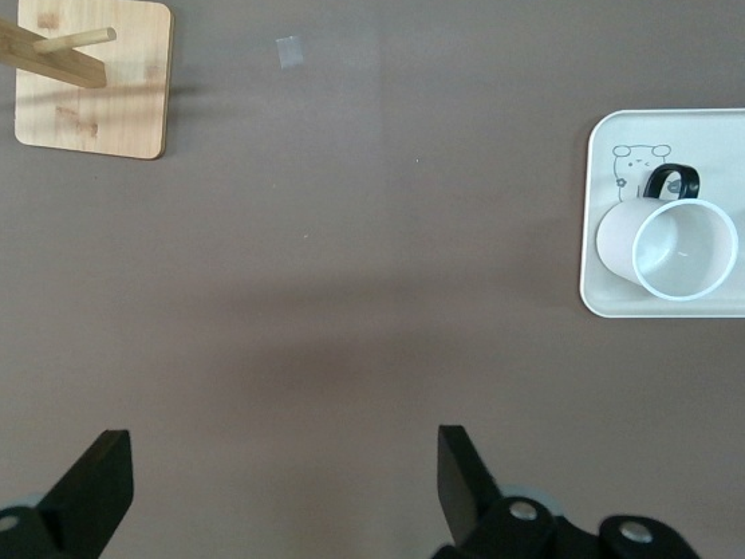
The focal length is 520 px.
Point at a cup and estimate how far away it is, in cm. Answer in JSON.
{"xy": [674, 247], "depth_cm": 55.2}
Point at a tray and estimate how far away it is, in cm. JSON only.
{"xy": [705, 140], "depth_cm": 53.4}
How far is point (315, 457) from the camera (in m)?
0.604
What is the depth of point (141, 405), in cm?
60.3
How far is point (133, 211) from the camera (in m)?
0.571
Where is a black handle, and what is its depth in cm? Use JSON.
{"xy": [689, 180], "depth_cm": 47.9}
